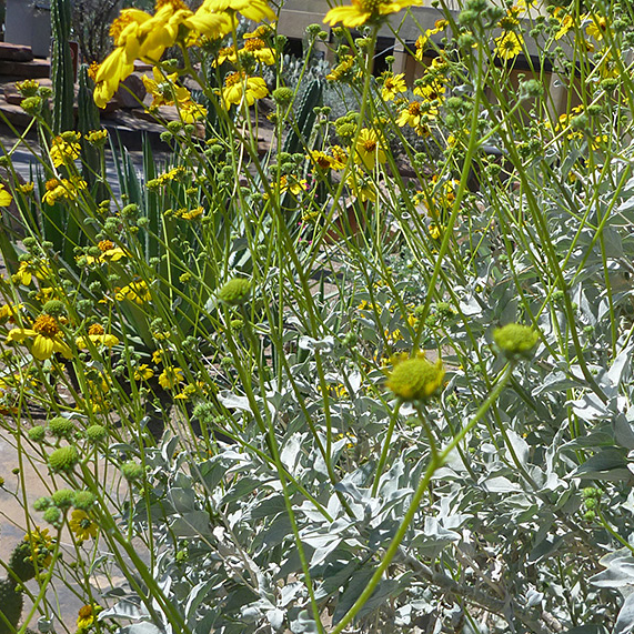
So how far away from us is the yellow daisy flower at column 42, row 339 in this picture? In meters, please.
0.959 m
